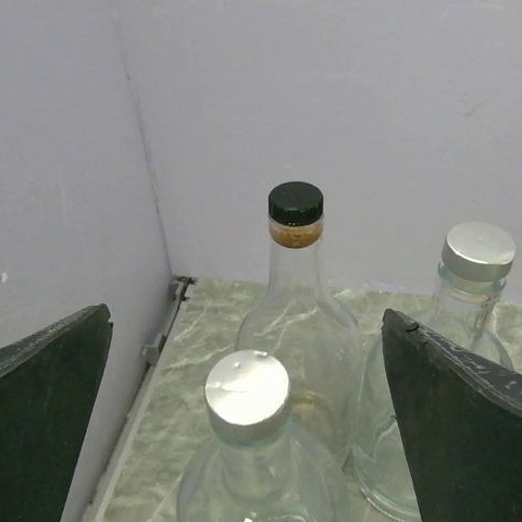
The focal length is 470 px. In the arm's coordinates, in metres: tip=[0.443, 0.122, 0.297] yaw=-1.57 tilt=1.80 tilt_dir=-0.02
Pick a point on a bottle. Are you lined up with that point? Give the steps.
Bottle: at (298, 326)
Going straight down, the gripper lands at: (253, 396)
Offset right in the image ≈ 0.022 m
Offset up in the image ≈ 0.102 m
Image right, in the arm's axes = (cos(yaw), sin(yaw)) = (cos(-1.57), sin(-1.57)) = (0.001, -1.000)
Image up, in the arm's axes = (-sin(yaw), cos(yaw)) = (1.000, 0.001)
Move = offset right × image right + offset up × image up = 0.022 × (0.001, -1.000) + 0.102 × (1.000, 0.001) = (0.102, -0.022) m
Goal = tip + move = (0.443, 0.122) + (0.102, -0.022) = (0.545, 0.100) m
Length of the move = √(0.102² + (-0.022)²) = 0.104 m
Lined up (within 0.02 m)? 0.104 ≥ 0.02, so no
